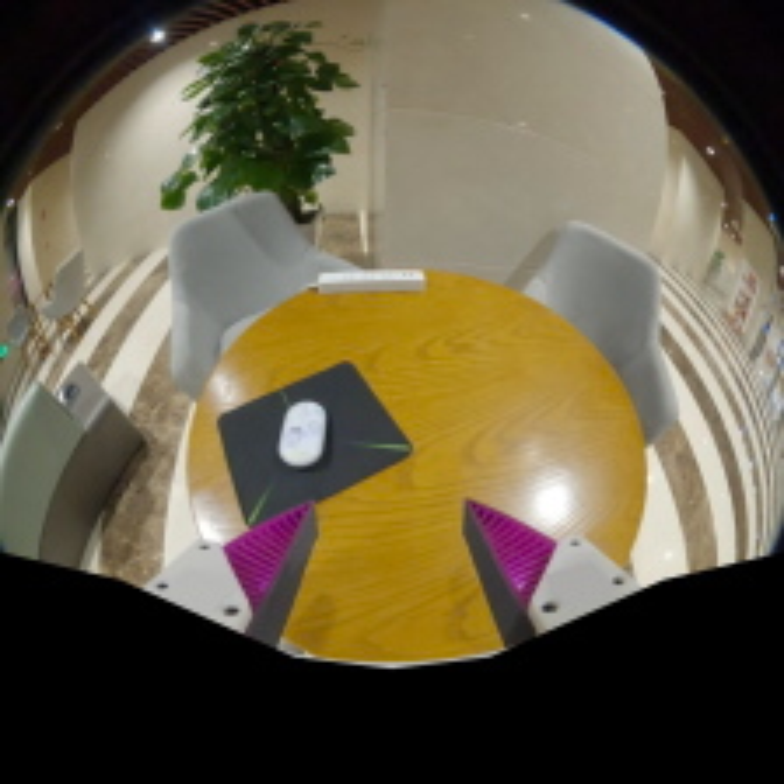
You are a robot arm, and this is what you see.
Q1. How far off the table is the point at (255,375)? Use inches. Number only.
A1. 0.0

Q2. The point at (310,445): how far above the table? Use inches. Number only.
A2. 1.1

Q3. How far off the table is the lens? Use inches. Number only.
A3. 14.7

